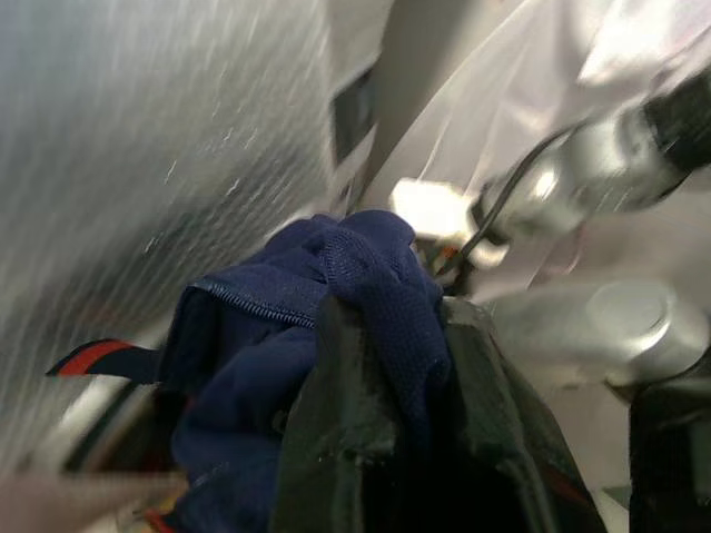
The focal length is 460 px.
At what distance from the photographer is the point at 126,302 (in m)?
0.23

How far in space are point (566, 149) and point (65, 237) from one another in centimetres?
28.9

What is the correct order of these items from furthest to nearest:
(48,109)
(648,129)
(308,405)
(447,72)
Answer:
(447,72), (648,129), (48,109), (308,405)

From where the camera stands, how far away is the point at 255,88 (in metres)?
0.21

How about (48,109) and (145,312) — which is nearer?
(48,109)

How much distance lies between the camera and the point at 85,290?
20.1 centimetres

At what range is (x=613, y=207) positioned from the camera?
0.31m

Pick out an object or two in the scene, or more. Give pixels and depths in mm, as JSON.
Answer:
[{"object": "navy garment", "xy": [276, 333], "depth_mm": 112}]

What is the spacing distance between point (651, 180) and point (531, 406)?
0.28 m

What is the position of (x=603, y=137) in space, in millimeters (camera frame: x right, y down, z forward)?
(157, -82, 284)

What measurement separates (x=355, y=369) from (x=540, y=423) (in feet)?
0.08

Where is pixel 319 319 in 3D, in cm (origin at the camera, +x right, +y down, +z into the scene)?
(-0.6, 0.9, 7.7)

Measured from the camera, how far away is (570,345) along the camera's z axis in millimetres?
350

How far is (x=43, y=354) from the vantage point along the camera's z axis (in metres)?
0.20

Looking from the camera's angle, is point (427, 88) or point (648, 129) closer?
point (648, 129)

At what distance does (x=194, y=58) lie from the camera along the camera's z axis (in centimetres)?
17.1

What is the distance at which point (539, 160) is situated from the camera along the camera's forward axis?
31.2cm

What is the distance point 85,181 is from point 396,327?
150mm
